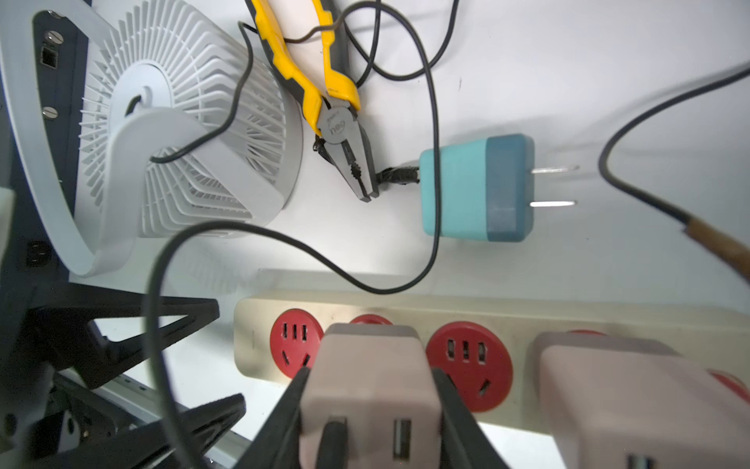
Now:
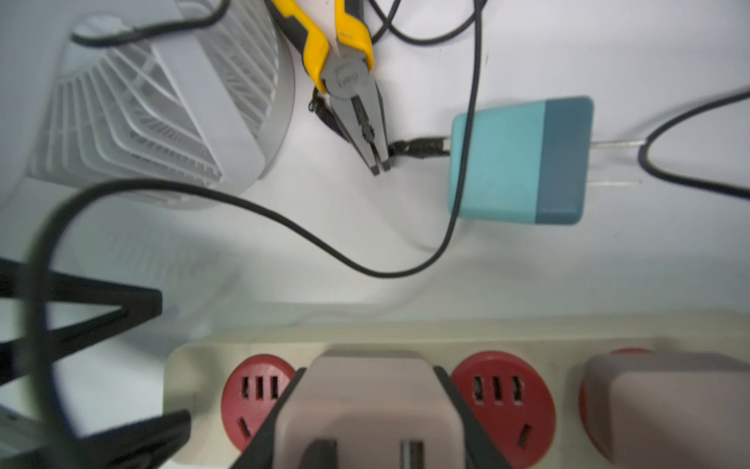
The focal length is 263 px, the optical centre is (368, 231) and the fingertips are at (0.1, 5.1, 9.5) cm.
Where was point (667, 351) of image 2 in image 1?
[615, 336]
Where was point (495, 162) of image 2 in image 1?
[452, 192]
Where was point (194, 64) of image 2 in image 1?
[221, 155]
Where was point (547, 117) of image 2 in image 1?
[488, 154]
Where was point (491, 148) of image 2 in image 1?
[449, 180]
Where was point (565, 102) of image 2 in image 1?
[502, 139]
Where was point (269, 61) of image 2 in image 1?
[277, 120]
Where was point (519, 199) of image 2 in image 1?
[473, 222]
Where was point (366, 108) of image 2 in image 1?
[353, 150]
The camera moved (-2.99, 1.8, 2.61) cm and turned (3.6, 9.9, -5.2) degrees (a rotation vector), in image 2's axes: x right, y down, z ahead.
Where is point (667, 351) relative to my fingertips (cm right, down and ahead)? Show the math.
Match in image 1: (615, 336)
Lens distortion: small
Corrected for the turn = (615, 336) rotated by (-3.6, -9.9, 5.2) degrees = (536, 359)
Parallax in x = 536 - 667 = -131 px
Pixels from centre = 536 - 368 = 168 px
Depth = (focal length * move right - pixels from centre * move ahead) / parallax = (263 * (-2.99) - 168 * 2.61) / (-131) = (-786.37 - 438.48) / (-131) = -1224.85 / (-131) = 9.3 cm
Right of the camera ~ 10.6 cm
Down from the camera ~ 4.0 cm
Offset = (right, down, depth) - fingertips = (10.6, 4.0, 9.3) - (0.1, 5.1, 9.5) = (10.5, -1.1, -0.2) cm
If I closed now, would that point be between the fingertips? no
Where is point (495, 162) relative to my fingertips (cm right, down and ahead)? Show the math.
Match in image 1: (452, 192)
Lens distortion: small
Corrected for the turn = (452, 192) rotated by (-3.6, -9.9, 5.2) degrees = (406, 215)
Parallax in x = 406 - 495 = -89 px
Pixels from centre = 406 - 368 = 38 px
Depth = (focal length * move right - pixels from centre * move ahead) / parallax = (263 * (-2.99) - 38 * 2.61) / (-89) = (-786.37 - 99.18) / (-89) = -885.55 / (-89) = 9.9 cm
Right of the camera ~ 4.8 cm
Down from the camera ~ -2.4 cm
Offset = (right, down, depth) - fingertips = (4.8, -2.4, 9.9) - (0.1, 5.1, 9.5) = (4.7, -7.5, 0.4) cm
If I closed now, would that point be between the fingertips? no
